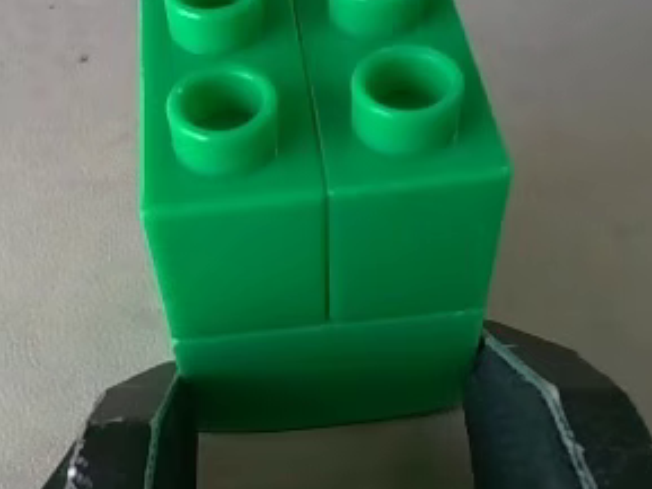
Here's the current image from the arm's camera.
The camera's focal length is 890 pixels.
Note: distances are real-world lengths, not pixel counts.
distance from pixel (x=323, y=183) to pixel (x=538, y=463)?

Straight line: 0.032 meters.

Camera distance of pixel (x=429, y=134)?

0.080 meters.

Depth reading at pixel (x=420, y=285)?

The depth is 0.089 meters.

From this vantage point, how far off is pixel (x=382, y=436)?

Approximately 0.093 meters.

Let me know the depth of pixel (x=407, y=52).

That's 0.085 meters.

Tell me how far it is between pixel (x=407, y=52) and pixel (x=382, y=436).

About 0.039 meters, straight-line.

